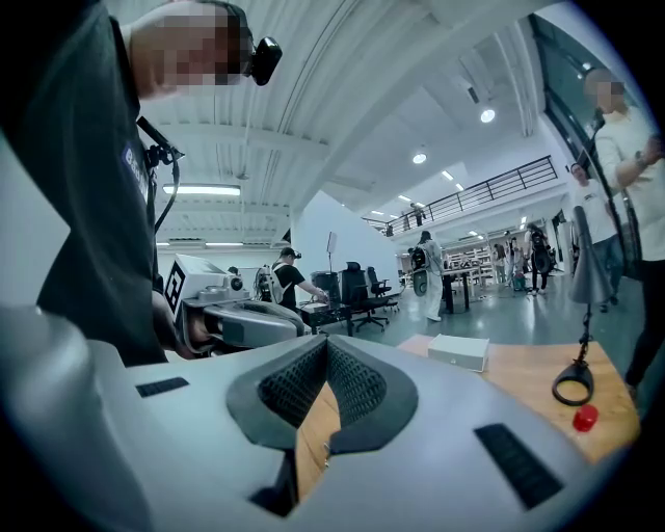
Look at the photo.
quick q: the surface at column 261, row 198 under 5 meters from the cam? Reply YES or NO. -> YES
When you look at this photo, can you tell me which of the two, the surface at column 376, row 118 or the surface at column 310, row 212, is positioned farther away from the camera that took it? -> Probably the surface at column 310, row 212.
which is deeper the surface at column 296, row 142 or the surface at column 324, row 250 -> The surface at column 324, row 250 is further.
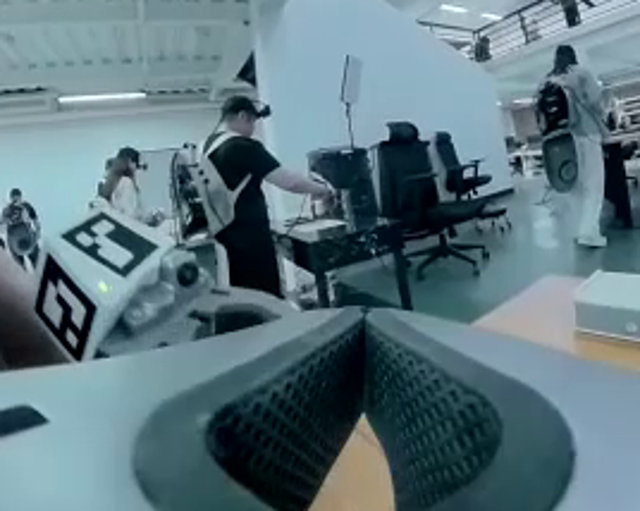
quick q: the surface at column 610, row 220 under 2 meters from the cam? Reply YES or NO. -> NO
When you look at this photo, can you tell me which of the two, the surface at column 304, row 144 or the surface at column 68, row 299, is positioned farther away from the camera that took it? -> Probably the surface at column 304, row 144.
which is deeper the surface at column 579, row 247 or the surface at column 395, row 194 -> The surface at column 395, row 194 is further.
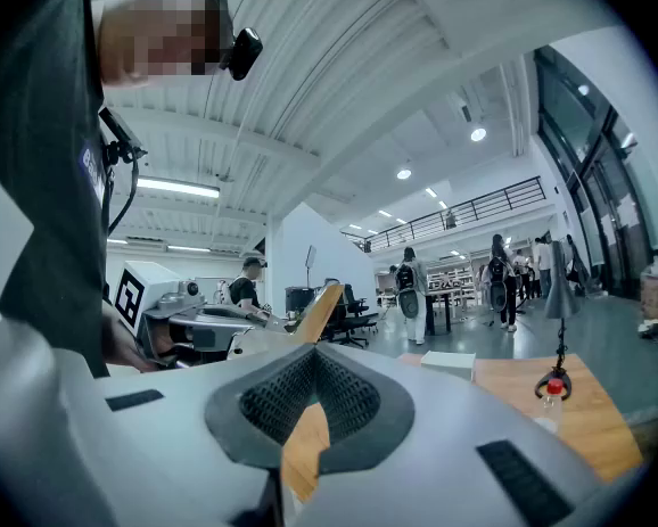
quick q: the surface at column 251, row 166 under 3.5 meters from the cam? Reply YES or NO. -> YES
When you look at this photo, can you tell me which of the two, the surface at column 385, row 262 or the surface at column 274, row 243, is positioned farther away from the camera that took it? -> Probably the surface at column 385, row 262.
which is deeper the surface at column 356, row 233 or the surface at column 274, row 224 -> The surface at column 356, row 233 is further.
